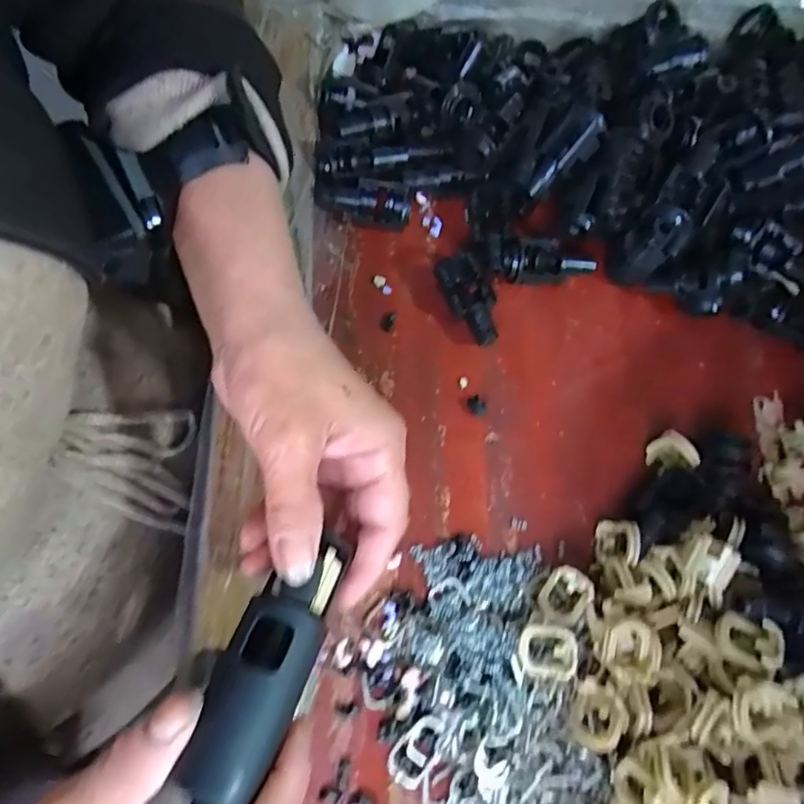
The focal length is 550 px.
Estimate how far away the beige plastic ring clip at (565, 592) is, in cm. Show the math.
Endpoints: (566, 565), (566, 626)
Actual span ≈ 3.0 cm
Apparent span = 626 - 565 = 61 px
Distance from the camera = focal length × actual span / apparent span = 550 × 3.0 / 61 = 27.0 cm
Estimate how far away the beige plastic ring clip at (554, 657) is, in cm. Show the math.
Endpoints: (516, 652), (578, 652)
Actual span ≈ 2.8 cm
Apparent span = 578 - 516 = 62 px
Distance from the camera = focal length × actual span / apparent span = 550 × 2.8 / 62 = 24.8 cm
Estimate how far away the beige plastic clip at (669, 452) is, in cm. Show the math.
Endpoints: (644, 454), (699, 454)
Actual span ≈ 3.0 cm
Apparent span = 699 - 644 = 55 px
Distance from the camera = focal length × actual span / apparent span = 550 × 3.0 / 55 = 30.0 cm
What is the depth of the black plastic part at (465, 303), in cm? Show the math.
Endpoints: (449, 255), (493, 342)
Actual span ≈ 5.5 cm
Apparent span = √((493 - 449)² + (342 - 255)²) = 97 px
Distance from the camera = focal length × actual span / apparent span = 550 × 5.5 / 97 = 31.2 cm
